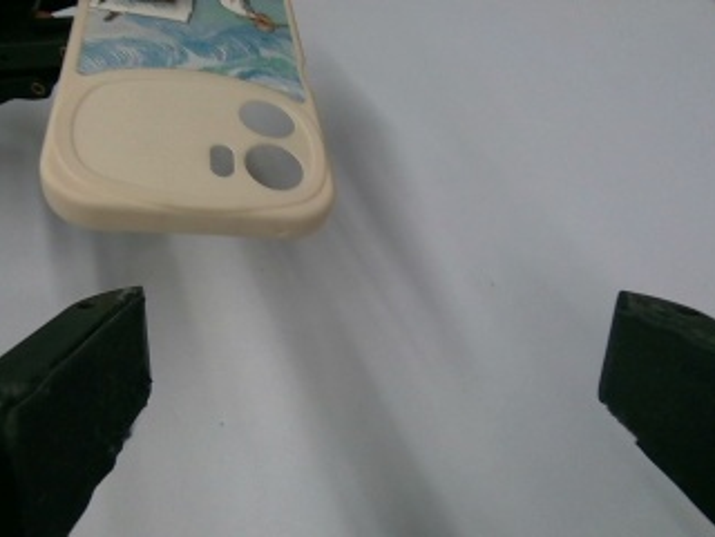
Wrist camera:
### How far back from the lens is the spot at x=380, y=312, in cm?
21.1 centimetres

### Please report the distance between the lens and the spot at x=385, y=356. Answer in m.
0.199 metres

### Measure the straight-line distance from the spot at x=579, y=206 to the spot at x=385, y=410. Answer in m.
0.130 metres

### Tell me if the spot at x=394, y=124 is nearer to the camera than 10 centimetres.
no

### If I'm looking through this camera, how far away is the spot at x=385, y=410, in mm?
187 millimetres

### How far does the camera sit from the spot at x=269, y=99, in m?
0.160 metres

